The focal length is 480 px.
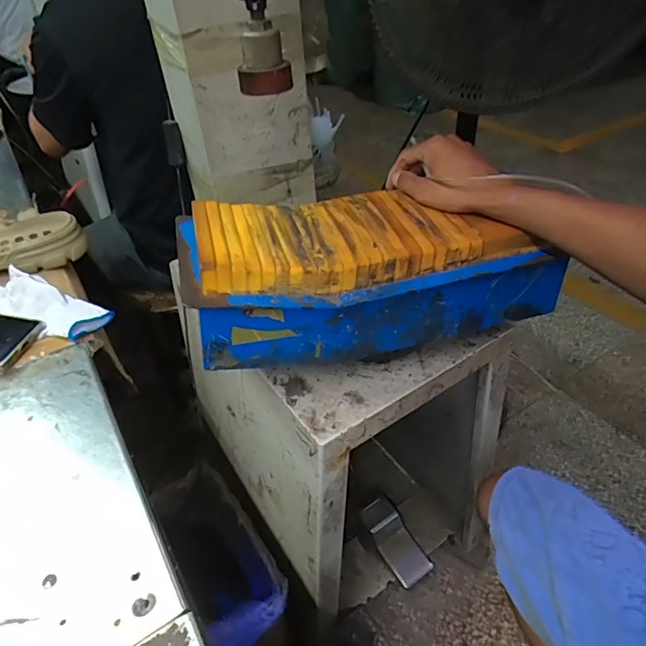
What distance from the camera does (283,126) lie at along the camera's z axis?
674 millimetres

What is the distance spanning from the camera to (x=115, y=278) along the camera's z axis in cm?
102.4

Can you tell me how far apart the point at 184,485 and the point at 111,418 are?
38.8cm

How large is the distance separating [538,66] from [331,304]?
502 mm

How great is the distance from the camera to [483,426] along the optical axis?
72.2 centimetres

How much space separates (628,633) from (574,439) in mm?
784

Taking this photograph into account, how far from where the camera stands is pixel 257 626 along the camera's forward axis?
65.3 cm

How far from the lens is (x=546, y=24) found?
617 millimetres

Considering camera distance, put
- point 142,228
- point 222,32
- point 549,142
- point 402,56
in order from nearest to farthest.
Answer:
point 222,32, point 402,56, point 142,228, point 549,142

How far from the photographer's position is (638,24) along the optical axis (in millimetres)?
603

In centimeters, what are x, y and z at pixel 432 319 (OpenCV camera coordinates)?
(11.6, -0.4, 51.1)

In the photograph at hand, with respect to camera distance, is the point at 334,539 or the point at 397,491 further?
the point at 397,491

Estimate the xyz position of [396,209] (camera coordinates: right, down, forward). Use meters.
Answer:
(0.081, -0.125, 0.532)

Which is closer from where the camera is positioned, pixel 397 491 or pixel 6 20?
pixel 397 491

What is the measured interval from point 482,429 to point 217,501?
0.439 metres

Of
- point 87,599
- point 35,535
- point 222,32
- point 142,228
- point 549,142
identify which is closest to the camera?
point 87,599

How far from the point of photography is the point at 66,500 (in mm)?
412

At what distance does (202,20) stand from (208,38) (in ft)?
0.100

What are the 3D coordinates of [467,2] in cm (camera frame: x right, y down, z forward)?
(16.9, -37.3, 56.4)

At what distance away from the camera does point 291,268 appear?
447mm

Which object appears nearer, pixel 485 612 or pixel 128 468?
pixel 128 468

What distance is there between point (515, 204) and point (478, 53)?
0.313 m

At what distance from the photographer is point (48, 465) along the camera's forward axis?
1.439 feet
